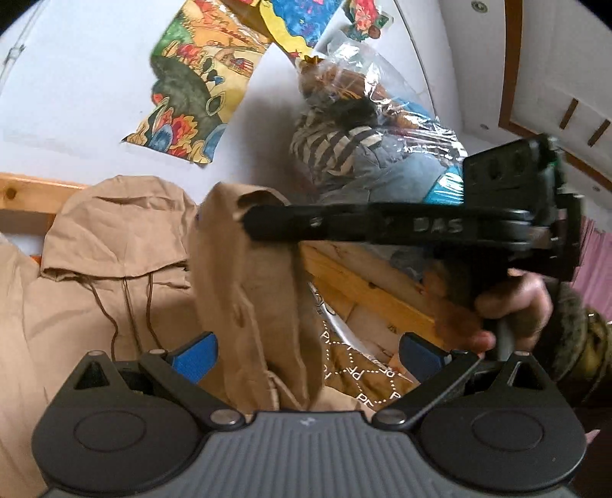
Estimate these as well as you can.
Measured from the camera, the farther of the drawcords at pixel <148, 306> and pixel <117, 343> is the drawcords at pixel <148, 306>.
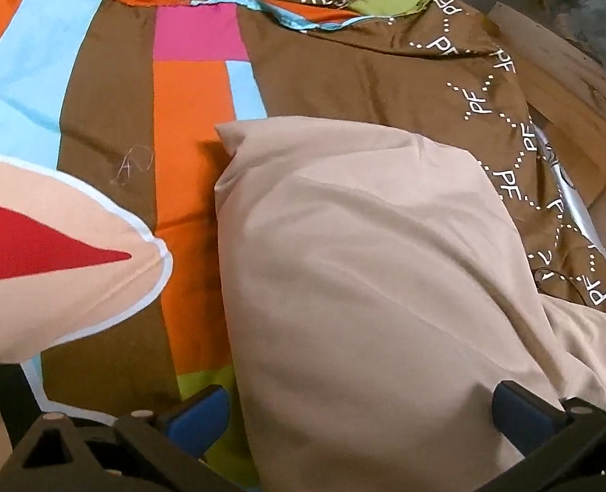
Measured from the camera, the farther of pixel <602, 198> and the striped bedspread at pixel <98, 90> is pixel <602, 198>.
